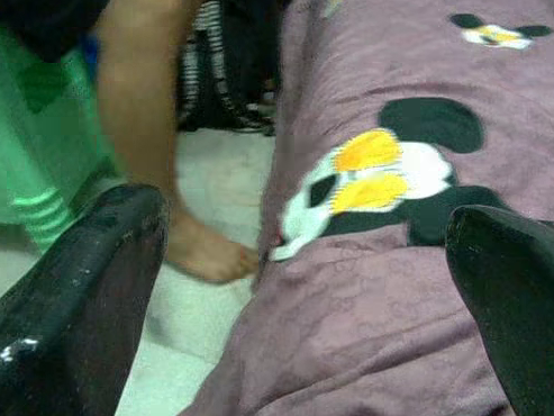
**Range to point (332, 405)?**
It's 21.0 cm away.

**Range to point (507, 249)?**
It's 7.9 cm away.

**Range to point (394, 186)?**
It's 35.4 cm away.

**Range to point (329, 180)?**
It's 39.9 cm away.

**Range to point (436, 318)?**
It's 24.0 cm away.

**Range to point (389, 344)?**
It's 22.5 cm away.

